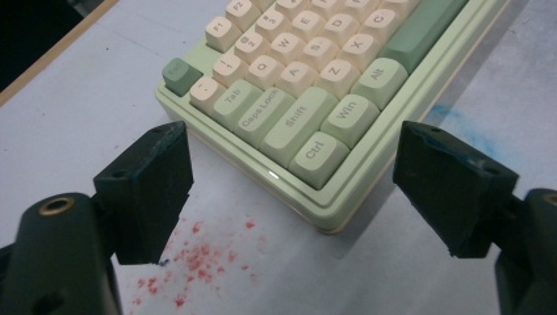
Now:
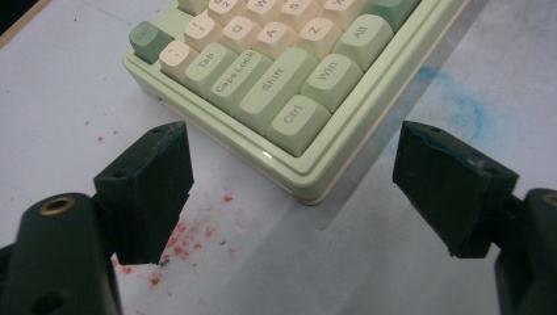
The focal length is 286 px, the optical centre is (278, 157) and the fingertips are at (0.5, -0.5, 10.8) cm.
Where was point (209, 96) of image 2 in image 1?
[235, 129]
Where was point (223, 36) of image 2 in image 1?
[249, 73]
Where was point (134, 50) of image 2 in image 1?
[165, 83]
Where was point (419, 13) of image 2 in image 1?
[432, 57]
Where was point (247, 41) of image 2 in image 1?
[271, 78]
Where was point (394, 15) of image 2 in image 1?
[408, 58]
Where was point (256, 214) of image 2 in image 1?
[277, 241]
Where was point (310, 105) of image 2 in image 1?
[331, 142]
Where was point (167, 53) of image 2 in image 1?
[197, 88]
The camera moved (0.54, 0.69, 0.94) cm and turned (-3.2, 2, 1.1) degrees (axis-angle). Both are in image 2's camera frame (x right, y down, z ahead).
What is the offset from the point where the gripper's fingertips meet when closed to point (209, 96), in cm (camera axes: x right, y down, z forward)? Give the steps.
Same point in image 1: (235, 129)
Lens distortion: small
Without the rotation = (235, 129) rotated by (3.2, -2, -1.1) degrees = (224, 113)
Shift in y = 113 − 96 = 17 px
Pixels from centre = 113 − 157 = -44 px
Depth = (focal length × move down − pixels from centre × move ahead) ÷ shift = (286 × 0.69 − (-44) × 0.94) ÷ 17 = (197.34 − (-41.36)) ÷ 17 = 238.7 ÷ 17 = 14.0 cm
Right of the camera = (x − centre x) × depth ÷ focal length = (209 − 278) × 14.0 ÷ 286 = -3.4 cm
Down from the camera = (y − centre y) × depth ÷ focal length = (96 − 157) × 14.0 ÷ 286 = -3.0 cm
From the fingertips = (right, down, depth) − fingertips = (-3.4, -3.0, 14.0) − (0.5, -0.5, 10.8) = (-3.9, -2.5, 3.2) cm
Between the fingers? no
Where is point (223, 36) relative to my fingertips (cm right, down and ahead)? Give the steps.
Same point in image 1: (249, 73)
Lens distortion: small
Without the rotation = (249, 73) rotated by (3.2, -2, -1.1) degrees = (236, 56)
Shift in y = 56 − 36 = 20 px
Pixels from centre = 56 − 157 = -101 px
Depth = (focal length × move down − pixels from centre × move ahead) ÷ shift = (286 × 0.69 − (-101) × 0.94) ÷ 20 = (197.34 − (-94.94)) ÷ 20 = 292.28 ÷ 20 = 14.6 cm
Right of the camera = (x − centre x) × depth ÷ focal length = (223 − 278) × 14.6 ÷ 286 = -2.8 cm
Down from the camera = (y − centre y) × depth ÷ focal length = (36 − 157) × 14.6 ÷ 286 = -6.2 cm
From the fingertips = (right, down, depth) − fingertips = (-2.8, -6.2, 14.6) − (0.5, -0.5, 10.8) = (-3.3, -5.7, 3.8) cm
Between the fingers? no
